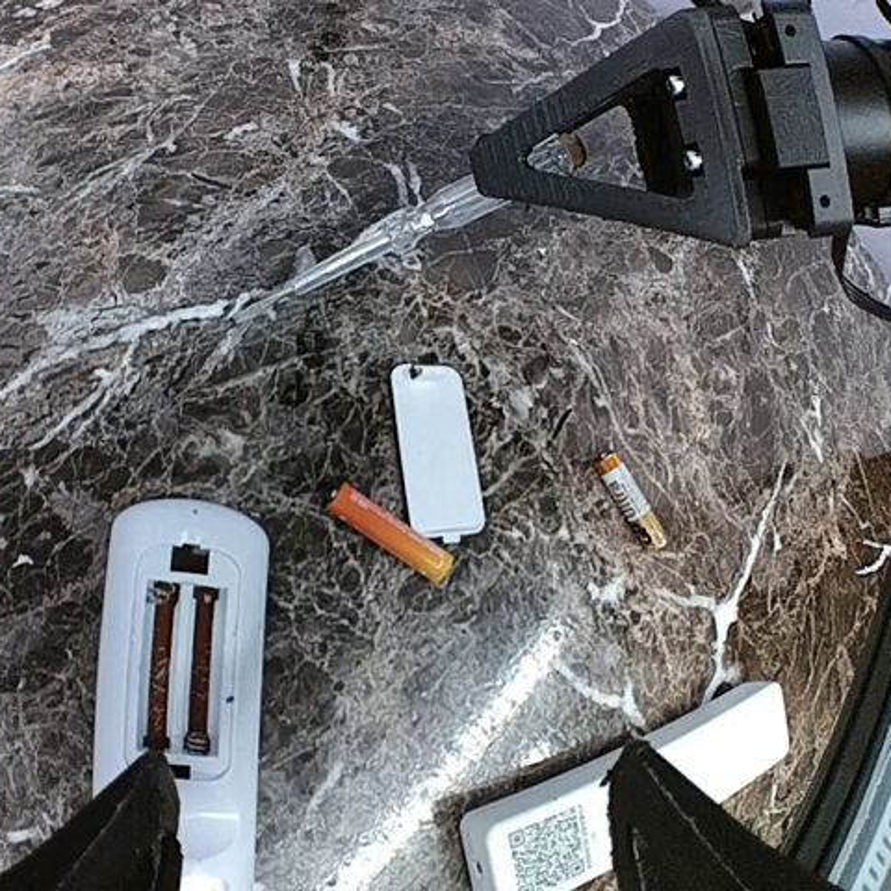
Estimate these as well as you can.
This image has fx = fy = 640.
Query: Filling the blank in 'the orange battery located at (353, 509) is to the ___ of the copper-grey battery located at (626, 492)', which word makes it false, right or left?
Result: right
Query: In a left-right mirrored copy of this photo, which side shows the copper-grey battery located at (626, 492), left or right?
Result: left
